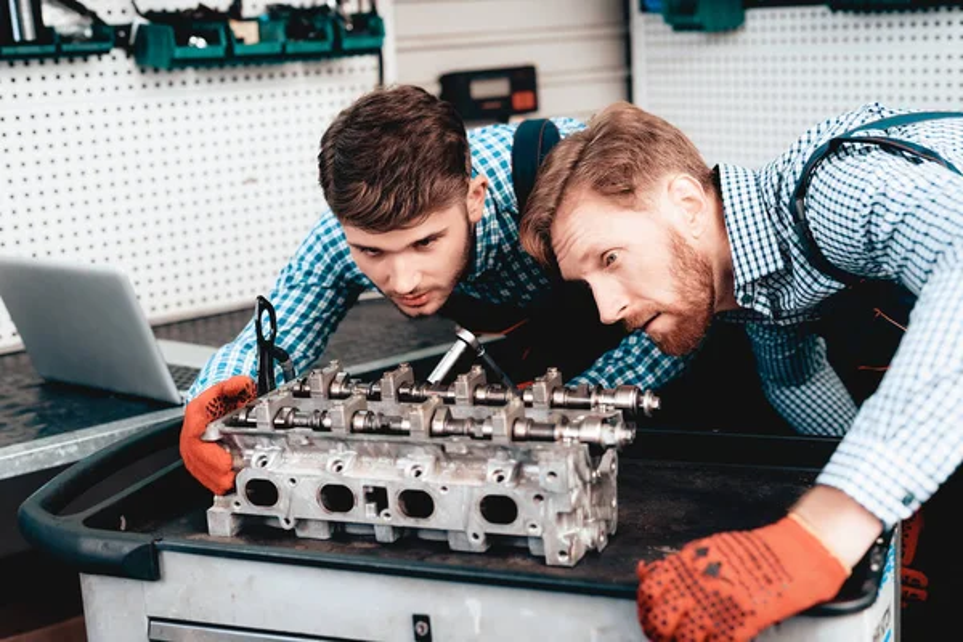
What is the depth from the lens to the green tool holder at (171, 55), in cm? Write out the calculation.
Edge pixels: (133, 46), (228, 47)
True size across the line of sight ≈ 19.5 cm
Size in the image = √((228 − 133)² + (47 − 46)²) = 95 px
Focal length ≈ 1190 px
Distance = focal length × true size ÷ size in the image = 1190 × 19.5 ÷ 95 = 244.3 cm
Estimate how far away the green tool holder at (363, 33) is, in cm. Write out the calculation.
Edge pixels: (336, 33), (384, 33)
True size across the line of sight ≈ 10.8 cm
Size in the image = 384 − 336 = 48 px
Distance = focal length × true size ÷ size in the image = 1190 × 10.8 ÷ 48 = 267.8 cm
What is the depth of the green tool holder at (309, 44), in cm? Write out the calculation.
Edge pixels: (286, 39), (334, 39)
True size across the line of sight ≈ 10.5 cm
Size in the image = 334 − 286 = 48 px
Distance = focal length × true size ÷ size in the image = 1190 × 10.5 ÷ 48 = 260.3 cm
